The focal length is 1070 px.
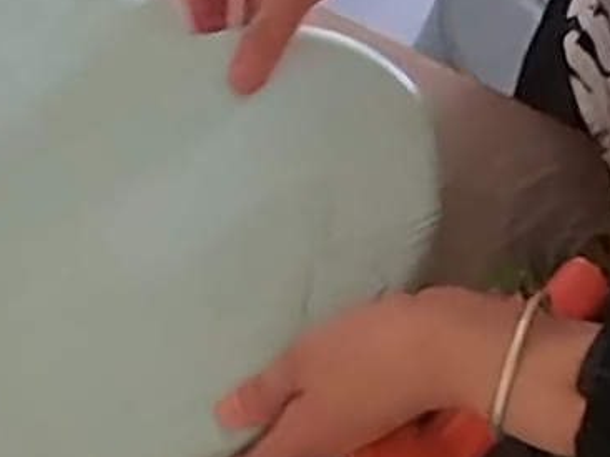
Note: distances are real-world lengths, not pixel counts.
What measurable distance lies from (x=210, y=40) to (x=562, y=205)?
221mm

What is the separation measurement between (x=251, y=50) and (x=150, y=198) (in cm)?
8.7

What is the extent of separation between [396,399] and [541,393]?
0.205 ft

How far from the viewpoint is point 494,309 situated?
0.422 metres

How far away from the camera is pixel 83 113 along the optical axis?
0.514 m

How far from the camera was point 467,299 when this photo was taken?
435 millimetres

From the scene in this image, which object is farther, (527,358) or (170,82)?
(170,82)

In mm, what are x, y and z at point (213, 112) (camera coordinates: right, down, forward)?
(-44, -56, 517)

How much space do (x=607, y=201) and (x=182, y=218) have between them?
0.253m

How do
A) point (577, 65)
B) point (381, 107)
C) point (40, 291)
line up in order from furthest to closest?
1. point (577, 65)
2. point (381, 107)
3. point (40, 291)

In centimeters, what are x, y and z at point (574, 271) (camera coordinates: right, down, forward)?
(14.3, 2.3, 57.0)

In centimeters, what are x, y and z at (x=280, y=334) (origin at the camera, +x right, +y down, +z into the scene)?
(-1.2, 4.9, 49.5)

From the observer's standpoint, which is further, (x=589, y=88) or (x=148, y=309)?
(x=589, y=88)

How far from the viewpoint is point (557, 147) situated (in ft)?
2.019

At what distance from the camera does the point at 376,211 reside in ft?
1.677

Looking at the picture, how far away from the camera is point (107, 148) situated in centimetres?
50.5

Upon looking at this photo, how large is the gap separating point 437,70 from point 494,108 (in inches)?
1.64

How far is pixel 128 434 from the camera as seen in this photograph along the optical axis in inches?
18.90

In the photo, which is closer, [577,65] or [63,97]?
[63,97]

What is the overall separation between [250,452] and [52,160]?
16.3cm

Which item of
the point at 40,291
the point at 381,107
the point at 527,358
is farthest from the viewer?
the point at 381,107

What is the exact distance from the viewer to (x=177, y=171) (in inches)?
19.91

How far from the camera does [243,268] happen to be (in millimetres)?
498
